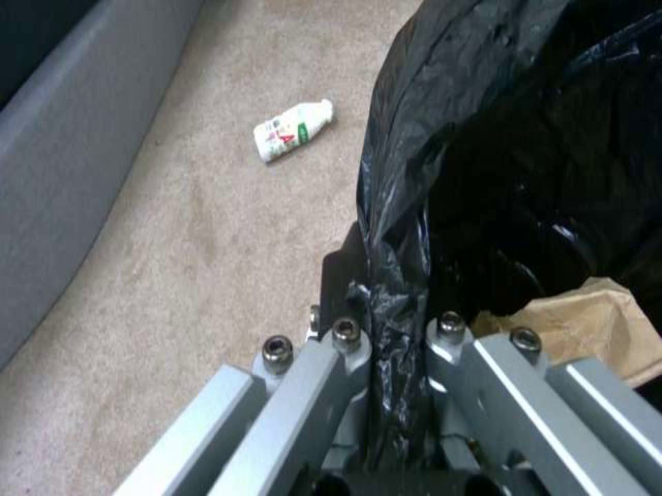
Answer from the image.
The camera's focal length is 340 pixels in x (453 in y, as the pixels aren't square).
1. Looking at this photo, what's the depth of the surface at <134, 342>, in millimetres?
501 mm.
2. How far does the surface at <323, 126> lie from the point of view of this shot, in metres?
0.643 m.
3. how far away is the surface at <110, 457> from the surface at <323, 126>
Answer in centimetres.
51.2 cm.
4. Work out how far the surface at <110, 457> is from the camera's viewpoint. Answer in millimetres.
431 mm.
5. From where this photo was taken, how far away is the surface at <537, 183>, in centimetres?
23.7 cm.
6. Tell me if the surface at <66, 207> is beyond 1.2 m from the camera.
No.
